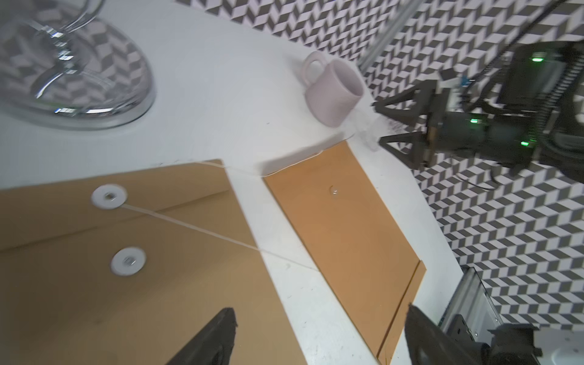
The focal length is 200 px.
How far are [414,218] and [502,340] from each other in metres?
0.26

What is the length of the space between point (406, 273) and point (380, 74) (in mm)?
589

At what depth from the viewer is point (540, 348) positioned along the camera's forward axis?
0.29 m

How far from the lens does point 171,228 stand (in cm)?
22.9

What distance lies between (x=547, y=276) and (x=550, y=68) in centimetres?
51.8

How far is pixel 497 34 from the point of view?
18.77 inches

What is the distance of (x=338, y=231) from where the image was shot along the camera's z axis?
36.5cm

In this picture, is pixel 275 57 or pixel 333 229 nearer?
pixel 333 229

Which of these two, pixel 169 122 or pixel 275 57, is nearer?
pixel 169 122

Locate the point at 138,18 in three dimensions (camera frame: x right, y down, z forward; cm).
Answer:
(-25.7, -25.0, 30.7)

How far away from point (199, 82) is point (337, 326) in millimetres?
409

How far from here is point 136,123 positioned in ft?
0.82

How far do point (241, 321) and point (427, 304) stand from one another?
39.3 cm

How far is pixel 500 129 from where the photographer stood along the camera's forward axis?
25.4 centimetres

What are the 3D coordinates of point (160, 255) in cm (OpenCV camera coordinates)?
(-15.8, 5.9, 21.4)

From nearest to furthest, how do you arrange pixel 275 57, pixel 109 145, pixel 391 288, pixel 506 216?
pixel 109 145
pixel 391 288
pixel 275 57
pixel 506 216

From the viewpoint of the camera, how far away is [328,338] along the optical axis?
0.928 ft

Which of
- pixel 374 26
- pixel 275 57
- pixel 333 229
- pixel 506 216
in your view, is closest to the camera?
pixel 333 229

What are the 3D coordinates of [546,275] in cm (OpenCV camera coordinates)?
(57.3, 17.7, 49.1)

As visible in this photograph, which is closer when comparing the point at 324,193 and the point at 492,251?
the point at 324,193

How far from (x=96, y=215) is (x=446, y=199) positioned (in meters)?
0.74

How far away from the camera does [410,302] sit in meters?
0.40

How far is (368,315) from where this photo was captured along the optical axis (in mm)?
334
